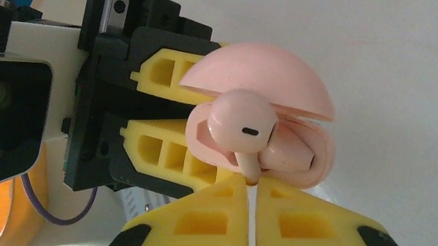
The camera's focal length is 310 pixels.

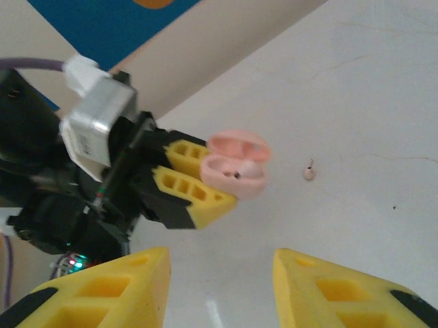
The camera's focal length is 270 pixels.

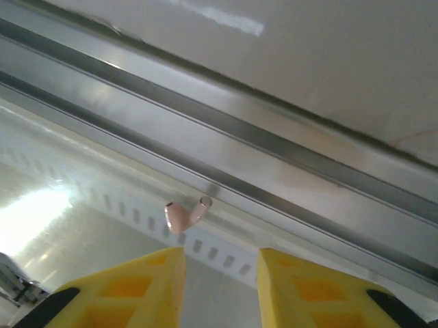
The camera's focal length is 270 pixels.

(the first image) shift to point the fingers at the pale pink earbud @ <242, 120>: 0.3 cm left; 2.8 cm up
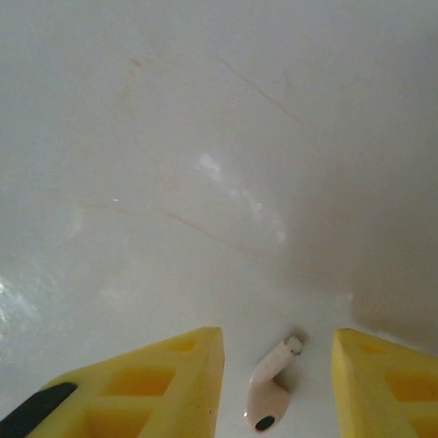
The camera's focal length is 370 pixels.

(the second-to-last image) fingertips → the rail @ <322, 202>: 4.7 cm
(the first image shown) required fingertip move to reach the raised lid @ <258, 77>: 0.1 cm right; 3.8 cm up; 0.2 cm forward
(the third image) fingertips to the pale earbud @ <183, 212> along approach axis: 4.4 cm
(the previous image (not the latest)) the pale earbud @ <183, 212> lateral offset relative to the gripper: 1.9 cm left
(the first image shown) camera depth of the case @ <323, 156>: 8.8 cm
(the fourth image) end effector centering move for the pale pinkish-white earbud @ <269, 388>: 0.3 cm left; 3.0 cm down
